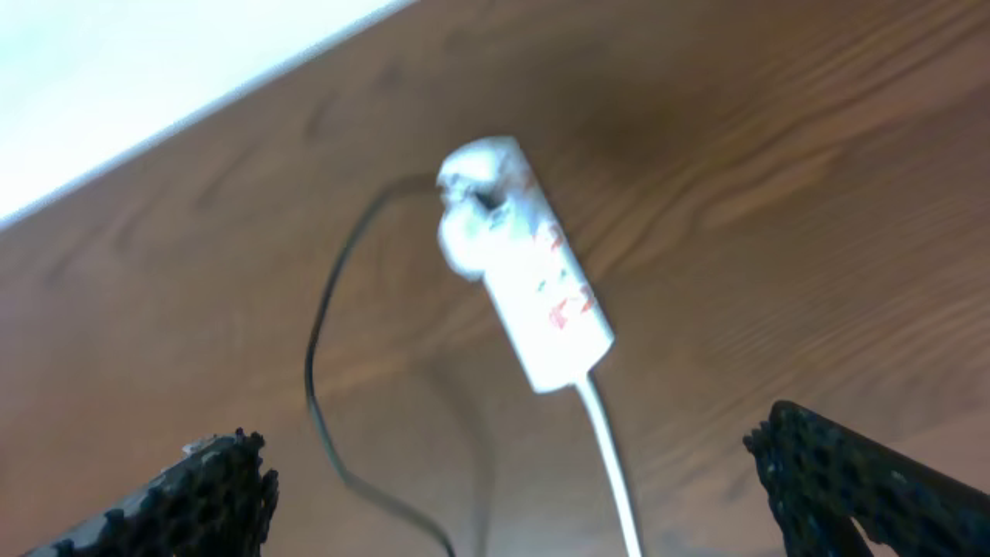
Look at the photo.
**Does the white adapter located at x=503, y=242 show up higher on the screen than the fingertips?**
Yes.

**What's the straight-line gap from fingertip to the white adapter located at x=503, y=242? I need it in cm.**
27.8 centimeters.

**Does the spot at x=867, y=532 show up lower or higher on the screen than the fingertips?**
Lower.

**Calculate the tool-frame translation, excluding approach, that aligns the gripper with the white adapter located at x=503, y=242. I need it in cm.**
Right 0.8 centimeters, then down 5.9 centimeters.

